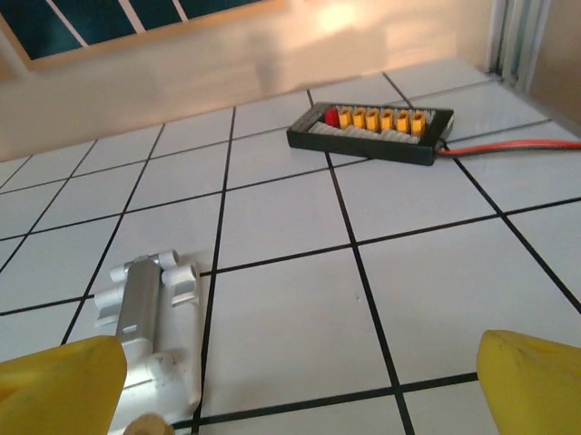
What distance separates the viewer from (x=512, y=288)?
0.642 ft

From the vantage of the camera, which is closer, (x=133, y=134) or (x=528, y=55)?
(x=528, y=55)

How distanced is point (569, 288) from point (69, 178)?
1.585 feet

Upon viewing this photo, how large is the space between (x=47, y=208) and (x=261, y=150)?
0.237 m

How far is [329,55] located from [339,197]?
0.811 feet

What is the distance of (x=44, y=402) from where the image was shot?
6.6 centimetres

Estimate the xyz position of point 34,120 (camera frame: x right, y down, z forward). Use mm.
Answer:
(-348, -138, 483)

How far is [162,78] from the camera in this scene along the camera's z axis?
457mm

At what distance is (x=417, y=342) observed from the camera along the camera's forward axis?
0.184 meters

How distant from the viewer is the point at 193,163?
1.264 feet

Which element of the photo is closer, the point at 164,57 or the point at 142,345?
the point at 142,345

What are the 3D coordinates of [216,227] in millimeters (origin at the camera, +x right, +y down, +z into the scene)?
(-60, 5, 292)

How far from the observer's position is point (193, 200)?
0.329 meters

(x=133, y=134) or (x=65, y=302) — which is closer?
(x=65, y=302)

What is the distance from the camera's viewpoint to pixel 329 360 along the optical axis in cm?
18.7

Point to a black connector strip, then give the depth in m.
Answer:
(372, 131), 0.329 m

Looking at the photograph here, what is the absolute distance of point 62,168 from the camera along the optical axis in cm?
45.0

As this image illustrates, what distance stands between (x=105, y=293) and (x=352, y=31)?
0.395 meters
